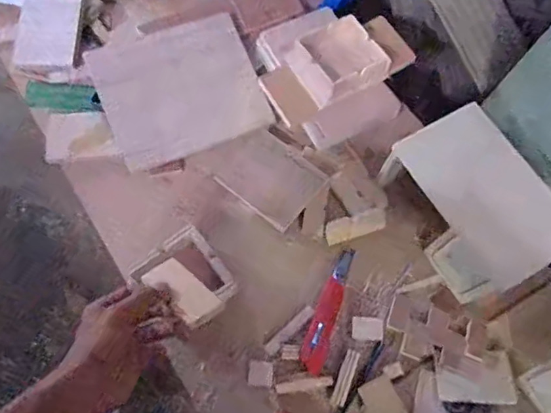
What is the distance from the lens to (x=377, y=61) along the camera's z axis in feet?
2.345

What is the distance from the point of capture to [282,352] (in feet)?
2.143

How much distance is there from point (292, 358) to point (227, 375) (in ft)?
0.293

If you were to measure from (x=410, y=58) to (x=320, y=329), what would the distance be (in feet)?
1.457

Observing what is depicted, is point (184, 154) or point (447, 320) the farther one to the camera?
point (184, 154)

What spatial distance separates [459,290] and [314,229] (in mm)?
221

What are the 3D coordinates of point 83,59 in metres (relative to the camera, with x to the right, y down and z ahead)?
(-0.313, -0.239, 0.778)

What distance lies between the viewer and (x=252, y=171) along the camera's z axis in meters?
0.741

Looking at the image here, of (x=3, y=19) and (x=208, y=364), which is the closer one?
(x=208, y=364)

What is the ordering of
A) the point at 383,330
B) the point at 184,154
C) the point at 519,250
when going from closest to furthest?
1. the point at 519,250
2. the point at 383,330
3. the point at 184,154

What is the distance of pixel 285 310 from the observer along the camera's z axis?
0.678 meters

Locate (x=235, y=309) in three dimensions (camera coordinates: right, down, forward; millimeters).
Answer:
(-56, 142, 669)

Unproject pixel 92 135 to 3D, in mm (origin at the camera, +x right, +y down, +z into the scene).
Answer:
(-283, -110, 738)

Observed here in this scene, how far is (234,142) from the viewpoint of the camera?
2.466ft

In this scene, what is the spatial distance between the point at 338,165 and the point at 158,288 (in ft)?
1.276

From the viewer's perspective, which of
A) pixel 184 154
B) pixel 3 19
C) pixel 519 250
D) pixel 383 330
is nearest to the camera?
pixel 519 250

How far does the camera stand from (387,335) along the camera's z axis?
0.664 m

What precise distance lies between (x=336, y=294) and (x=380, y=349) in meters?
0.093

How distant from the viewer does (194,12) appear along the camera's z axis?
83.9cm

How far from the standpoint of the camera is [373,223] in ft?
2.372

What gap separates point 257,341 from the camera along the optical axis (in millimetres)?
659

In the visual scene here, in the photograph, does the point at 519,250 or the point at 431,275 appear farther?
the point at 431,275

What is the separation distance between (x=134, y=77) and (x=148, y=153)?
0.124 meters
